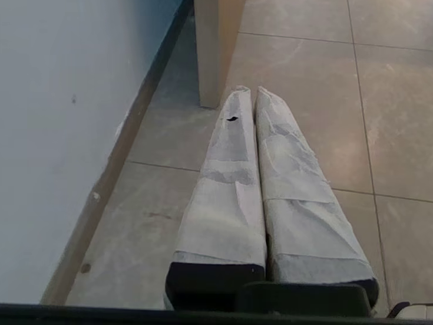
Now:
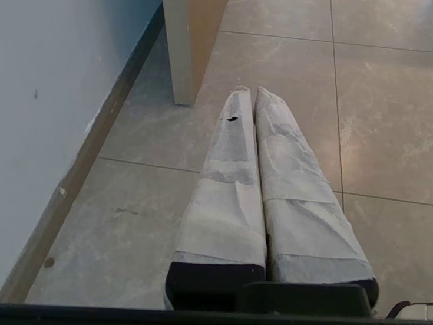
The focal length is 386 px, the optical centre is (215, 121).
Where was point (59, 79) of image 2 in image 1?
[94, 83]
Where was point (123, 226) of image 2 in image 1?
[157, 230]
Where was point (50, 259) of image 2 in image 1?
[86, 264]
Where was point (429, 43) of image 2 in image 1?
out of view
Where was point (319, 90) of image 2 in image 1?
[342, 92]
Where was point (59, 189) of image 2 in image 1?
[93, 194]
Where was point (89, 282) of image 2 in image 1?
[127, 288]
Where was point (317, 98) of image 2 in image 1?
[342, 99]
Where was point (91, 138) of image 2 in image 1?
[120, 142]
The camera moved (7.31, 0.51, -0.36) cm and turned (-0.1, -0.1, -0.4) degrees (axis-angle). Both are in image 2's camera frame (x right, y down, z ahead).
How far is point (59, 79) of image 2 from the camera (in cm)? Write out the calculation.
Match in image 1: (94, 83)
Lens distortion: small
Without the rotation = (94, 83) rotated by (0.1, 0.1, 0.4) degrees = (95, 81)
Parallax in x = 95 - 59 = 36 px
Pixels from centre = 95 - 215 = -120 px
Depth = (focal length * move right - pixels from centre * move ahead) / parallax = (386 * 7.31 - (-120) * (-0.36)) / 36 = (2821.66 - 43.2) / 36 = 2778.46 / 36 = 77.2 cm
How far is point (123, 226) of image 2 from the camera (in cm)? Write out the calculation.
Match in image 1: (157, 230)
Lens distortion: small
Without the rotation = (157, 230) rotated by (0.1, 0.1, 0.4) degrees = (157, 229)
Parallax in x = 157 - 123 = 34 px
Pixels from centre = 157 - 215 = -58 px
Depth = (focal length * move right - pixels from centre * move ahead) / parallax = (386 * 7.31 - (-58) * (-0.36)) / 34 = (2821.66 - 20.88) / 34 = 2800.78 / 34 = 82.4 cm
